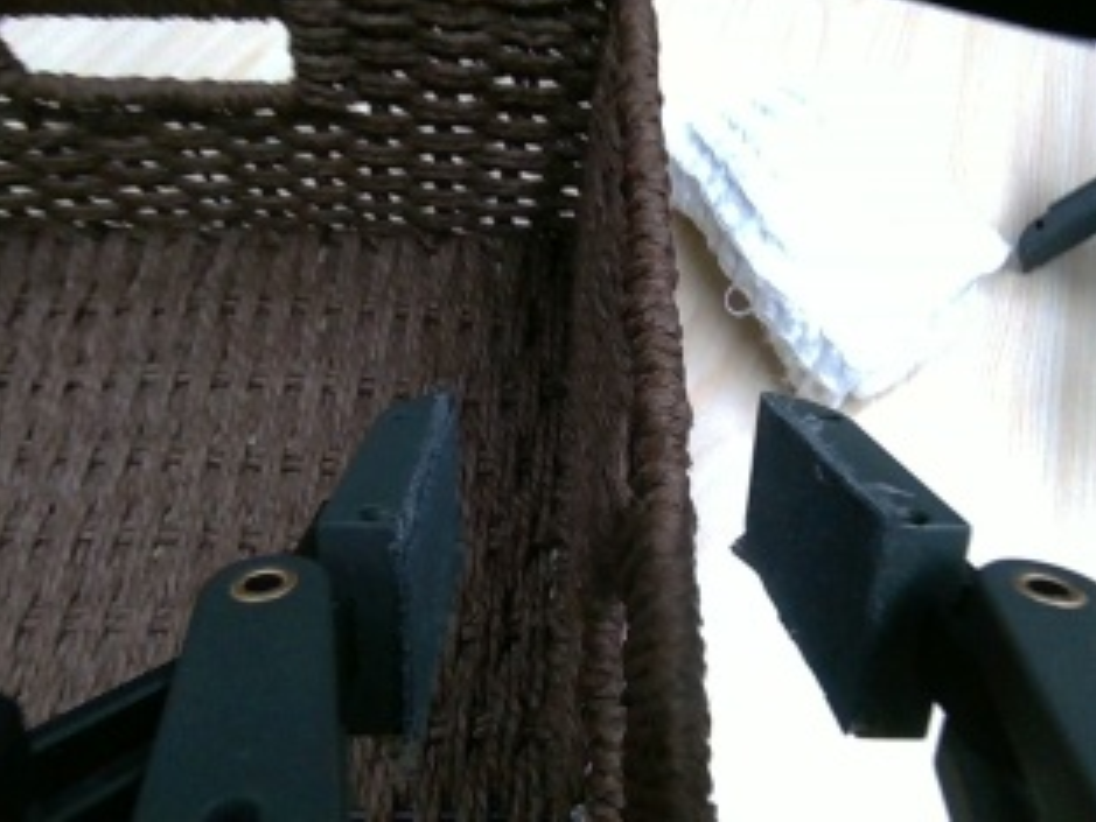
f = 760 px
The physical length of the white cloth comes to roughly 10.5 cm.
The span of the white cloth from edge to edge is 7.2 cm.
